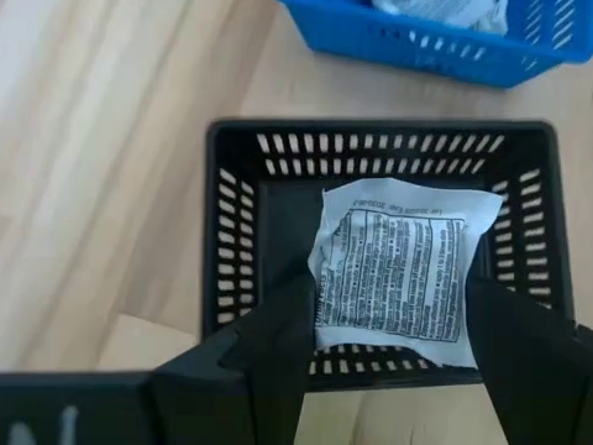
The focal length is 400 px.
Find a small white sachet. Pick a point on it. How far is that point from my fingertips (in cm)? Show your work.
Where the fingertips would meet: pixel (393, 296), depth ≈ 11.0 cm
Small white sachet: pixel (393, 247), depth ≈ 10.3 cm
Ahead = object depth − fingertip depth = 10.3 − 11.0 = -0.7 cm
Right of the fingertips ≈ -0.1 cm
Down from the fingertips ≈ -1.4 cm
Straight-line distance = √(ahead² + right² + down²) = √((-0.7)² + (-0.1)² + (-1.4)²) = 1.6 cm
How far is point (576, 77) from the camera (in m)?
0.246
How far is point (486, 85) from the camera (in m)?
0.238
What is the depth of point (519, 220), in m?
0.198
